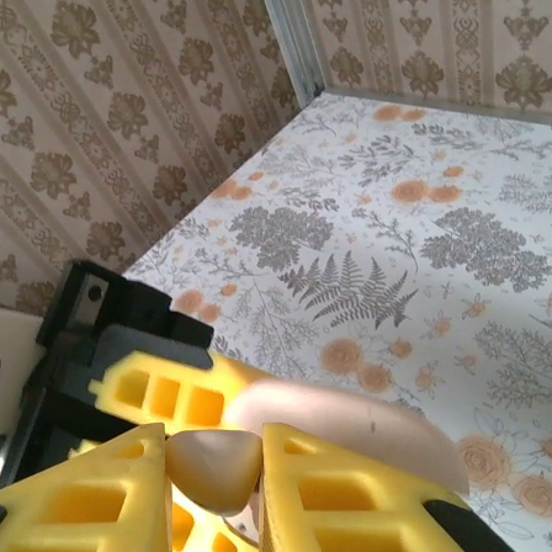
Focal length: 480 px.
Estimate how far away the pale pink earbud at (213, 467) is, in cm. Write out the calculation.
Actual size ≈ 1.3 cm
Opposite edges: (213, 430), (213, 511)
Size in the image = 511 - 430 = 81 px
Depth = focal length * actual size / size in the image = 480 * 1.3 / 81 = 7.7 cm
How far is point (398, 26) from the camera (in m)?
0.676
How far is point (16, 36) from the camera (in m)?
0.595
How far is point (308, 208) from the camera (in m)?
0.644
